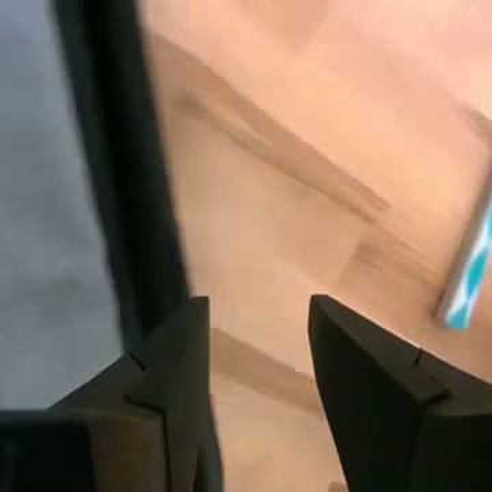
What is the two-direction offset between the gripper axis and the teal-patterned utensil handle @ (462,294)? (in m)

right: 0.119, down: 0.056

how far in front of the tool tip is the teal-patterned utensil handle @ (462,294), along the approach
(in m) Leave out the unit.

0.124

